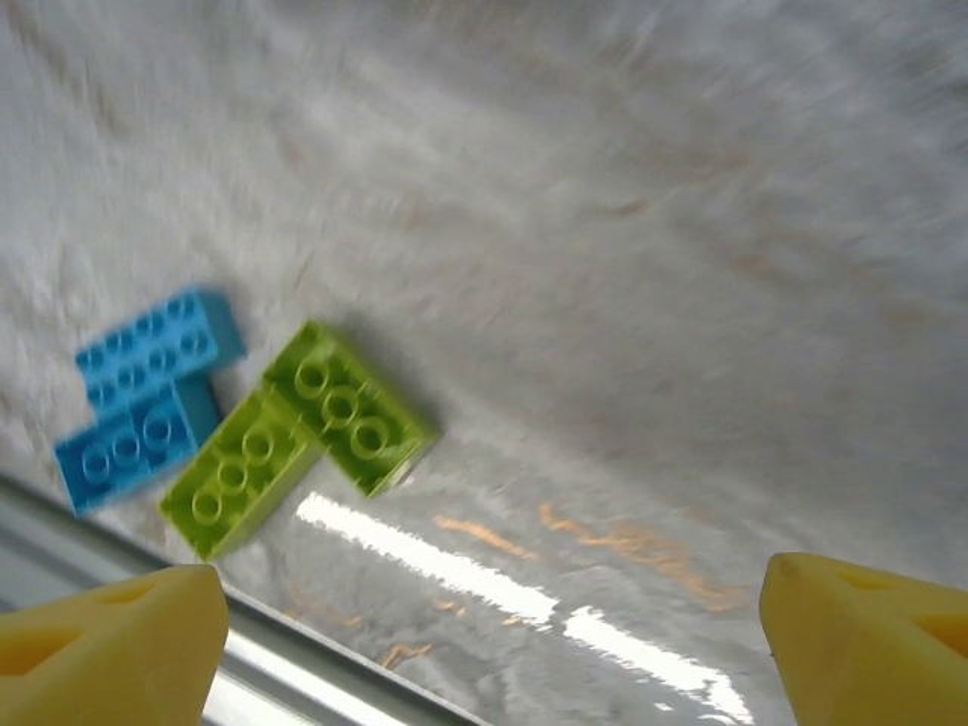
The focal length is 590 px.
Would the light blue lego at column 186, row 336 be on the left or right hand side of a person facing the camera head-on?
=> right
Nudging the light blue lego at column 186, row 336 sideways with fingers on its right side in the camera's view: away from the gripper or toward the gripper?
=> away from the gripper
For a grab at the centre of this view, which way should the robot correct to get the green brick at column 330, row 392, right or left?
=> left
